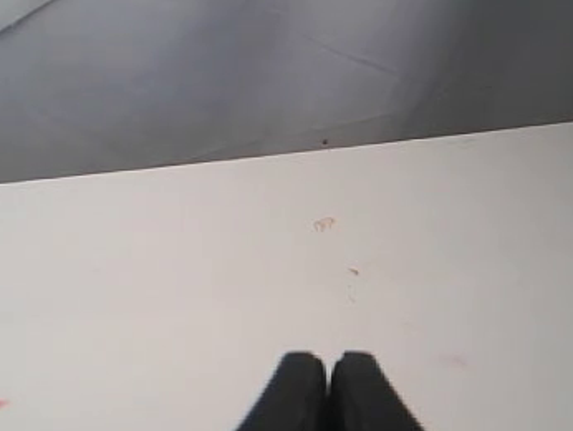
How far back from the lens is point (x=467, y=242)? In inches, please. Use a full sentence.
The range from the camera to point (x=467, y=242) is 22.0 in.
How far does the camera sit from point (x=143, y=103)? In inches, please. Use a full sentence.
Seen from the camera, point (x=143, y=103) lies at a depth of 39.3 in.
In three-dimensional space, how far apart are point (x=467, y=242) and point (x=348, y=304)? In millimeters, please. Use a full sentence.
A straight line from point (x=467, y=242) to point (x=348, y=304) would be 108 mm long.
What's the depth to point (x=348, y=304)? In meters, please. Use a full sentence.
From where the picture was taken, point (x=348, y=304) is about 0.507 m away.
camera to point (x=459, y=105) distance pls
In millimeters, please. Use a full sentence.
Relative to the camera, point (x=459, y=105) sits at a depth of 1036 mm.
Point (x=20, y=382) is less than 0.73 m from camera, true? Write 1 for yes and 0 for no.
1
